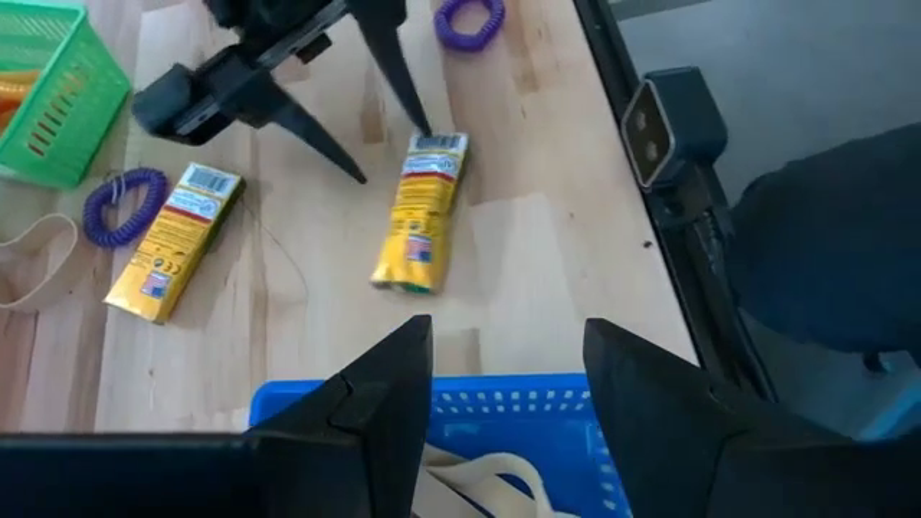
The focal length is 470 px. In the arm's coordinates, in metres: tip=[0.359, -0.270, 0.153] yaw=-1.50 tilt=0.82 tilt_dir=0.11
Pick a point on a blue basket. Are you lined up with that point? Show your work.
Blue basket: at (475, 410)
Where the gripper would land, going straight down: (497, 421)
Offset right in the picture: about -0.010 m
Offset up in the picture: about 0.004 m
Picture right, in the arm's axes = (cos(yaw), sin(yaw)) = (cos(-1.50), sin(-1.50)) = (0.071, -0.997)
Picture up, in the arm's axes = (-sin(yaw), cos(yaw)) = (0.997, 0.071)
Move = offset right * picture right + offset up * picture up = -0.010 * (0.071, -0.997) + 0.004 * (0.997, 0.071) = (0.003, 0.010) m
Target = tip + move = (0.359, -0.270) + (0.003, 0.010) = (0.362, -0.260) m
Distance to move = sqrt(0.003^2 + 0.010^2) = 0.010 m
Lined up (within 0.02 m)? 0.010 < 0.02, so yes
